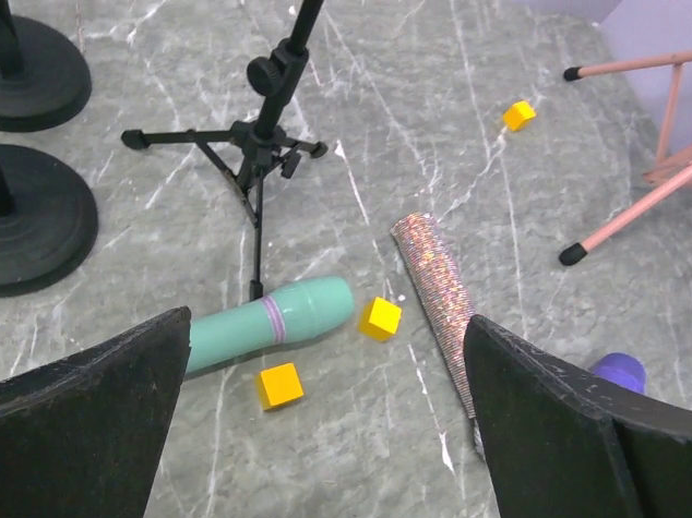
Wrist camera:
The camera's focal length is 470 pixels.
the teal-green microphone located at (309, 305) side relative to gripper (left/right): left
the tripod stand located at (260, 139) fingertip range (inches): 9
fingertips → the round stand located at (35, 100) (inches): 14
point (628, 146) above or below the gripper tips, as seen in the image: above
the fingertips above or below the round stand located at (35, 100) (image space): below
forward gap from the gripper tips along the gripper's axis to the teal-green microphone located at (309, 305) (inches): 4
